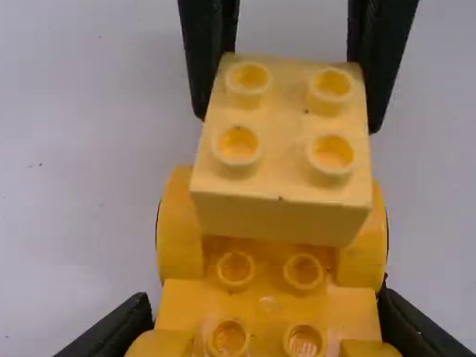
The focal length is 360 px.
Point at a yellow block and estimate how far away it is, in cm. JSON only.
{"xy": [281, 174], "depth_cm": 6.3}
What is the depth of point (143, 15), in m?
0.20
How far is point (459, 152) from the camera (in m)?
0.14
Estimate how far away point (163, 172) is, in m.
0.13
